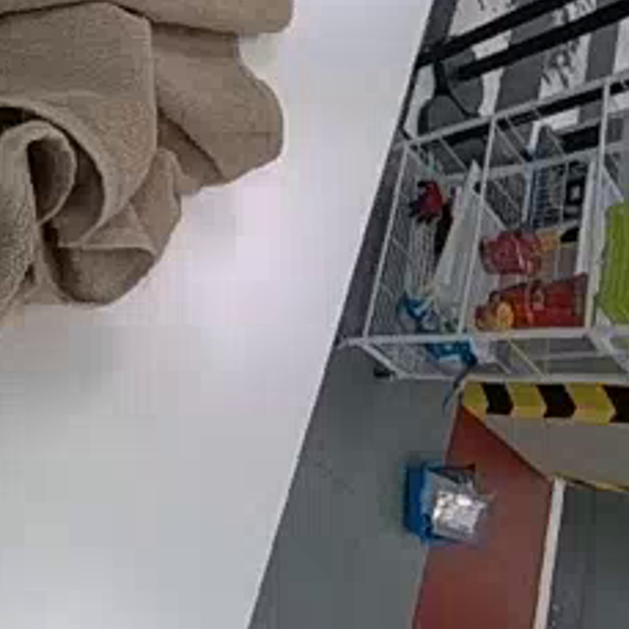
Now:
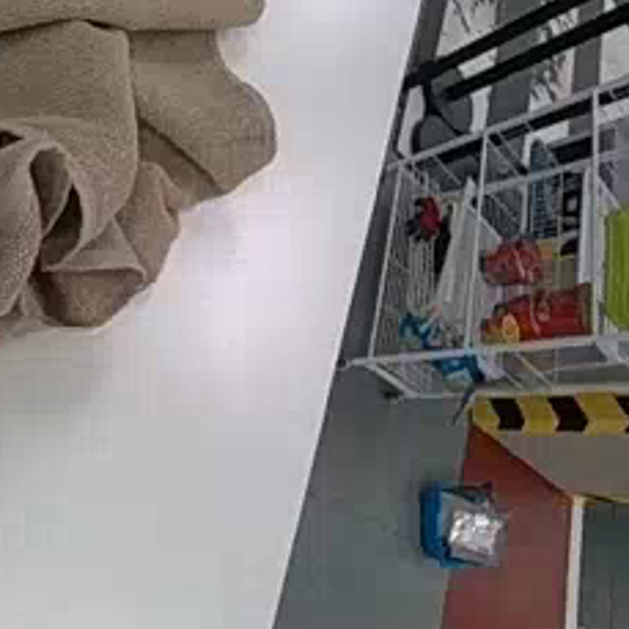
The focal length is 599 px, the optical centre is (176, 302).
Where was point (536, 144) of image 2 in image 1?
[544, 130]
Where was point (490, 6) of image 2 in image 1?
out of view
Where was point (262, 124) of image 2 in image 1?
[271, 121]
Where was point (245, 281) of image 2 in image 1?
[247, 267]
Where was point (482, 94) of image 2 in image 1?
[493, 75]
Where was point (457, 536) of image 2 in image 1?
[439, 515]
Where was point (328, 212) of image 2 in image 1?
[331, 201]
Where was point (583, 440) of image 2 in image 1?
[569, 427]
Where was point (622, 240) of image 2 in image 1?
[621, 233]
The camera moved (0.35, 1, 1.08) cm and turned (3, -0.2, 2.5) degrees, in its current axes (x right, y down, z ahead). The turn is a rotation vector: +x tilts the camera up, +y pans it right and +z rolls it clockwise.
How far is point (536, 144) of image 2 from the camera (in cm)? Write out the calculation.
In image 1: (544, 130)
Lens distortion: small
Corrected for the turn = (544, 130) rotated by (-3, 0.2, -2.5) degrees = (535, 148)
Shift in y = 148 − 144 = 4 px, too small to triangulate
Depth ≈ 244.8 cm
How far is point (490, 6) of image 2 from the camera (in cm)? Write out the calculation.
In image 1: out of view, so can't triangulate
Depth ≈ 283.0 cm
